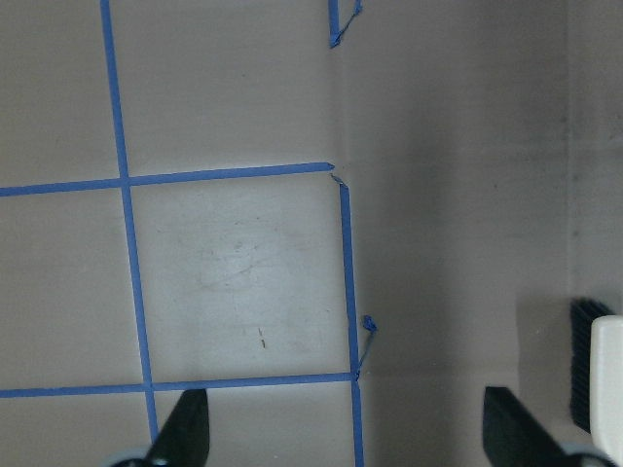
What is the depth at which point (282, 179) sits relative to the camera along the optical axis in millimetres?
490

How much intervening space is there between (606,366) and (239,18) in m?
0.511

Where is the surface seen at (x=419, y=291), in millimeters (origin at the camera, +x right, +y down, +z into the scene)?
(116, 62, 499)

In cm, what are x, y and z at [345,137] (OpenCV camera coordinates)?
(3.3, -10.4, 48.2)

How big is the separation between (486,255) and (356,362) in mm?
186

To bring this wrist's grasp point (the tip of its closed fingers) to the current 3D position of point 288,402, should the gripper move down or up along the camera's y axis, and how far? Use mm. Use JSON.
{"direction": "down", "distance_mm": 135}

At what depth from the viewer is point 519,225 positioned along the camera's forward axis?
0.486 metres

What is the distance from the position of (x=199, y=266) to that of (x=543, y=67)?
422mm

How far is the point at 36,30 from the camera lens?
480 mm

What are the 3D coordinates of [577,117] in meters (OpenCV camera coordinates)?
(0.275, -0.123, 0.470)

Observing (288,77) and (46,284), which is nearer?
(288,77)

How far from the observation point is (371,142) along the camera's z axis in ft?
1.579

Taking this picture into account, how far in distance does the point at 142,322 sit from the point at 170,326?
3.3cm

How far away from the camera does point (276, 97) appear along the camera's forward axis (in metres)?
0.480

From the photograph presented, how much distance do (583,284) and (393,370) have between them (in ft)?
0.744

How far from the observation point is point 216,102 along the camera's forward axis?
483mm

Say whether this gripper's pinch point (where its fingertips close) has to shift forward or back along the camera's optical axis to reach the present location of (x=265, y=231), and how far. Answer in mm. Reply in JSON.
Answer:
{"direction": "forward", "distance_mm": 337}

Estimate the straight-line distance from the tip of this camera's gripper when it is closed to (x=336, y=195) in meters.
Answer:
0.344

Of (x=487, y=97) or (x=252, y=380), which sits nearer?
(x=487, y=97)

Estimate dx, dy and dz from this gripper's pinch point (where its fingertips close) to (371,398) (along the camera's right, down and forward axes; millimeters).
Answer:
(53, 129, 355)

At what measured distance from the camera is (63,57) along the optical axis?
1.584ft

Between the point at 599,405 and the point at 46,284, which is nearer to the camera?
the point at 599,405

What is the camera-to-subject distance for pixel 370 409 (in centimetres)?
51.7

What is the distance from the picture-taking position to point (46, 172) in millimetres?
498

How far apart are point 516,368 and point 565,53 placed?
340 millimetres
